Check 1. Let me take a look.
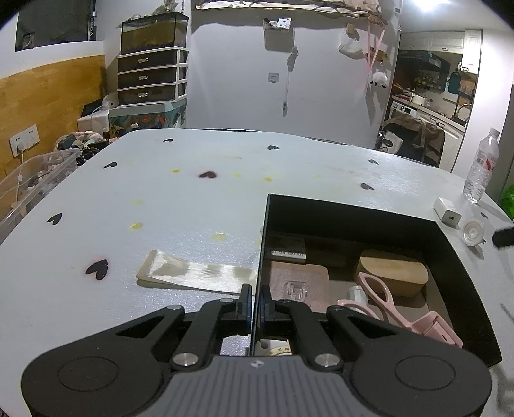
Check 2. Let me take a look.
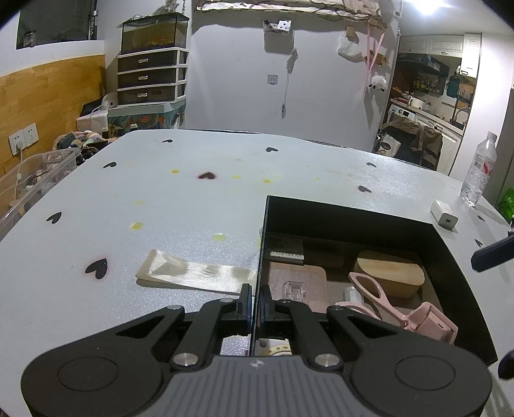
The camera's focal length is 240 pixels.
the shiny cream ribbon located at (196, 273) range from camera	22.9 cm
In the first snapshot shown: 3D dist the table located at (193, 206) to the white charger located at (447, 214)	44.3 cm
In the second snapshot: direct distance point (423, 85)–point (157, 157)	370.0 cm
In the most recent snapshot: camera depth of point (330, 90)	109.3 cm
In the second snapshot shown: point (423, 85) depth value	227.4 cm
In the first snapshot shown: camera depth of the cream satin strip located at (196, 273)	22.7 cm
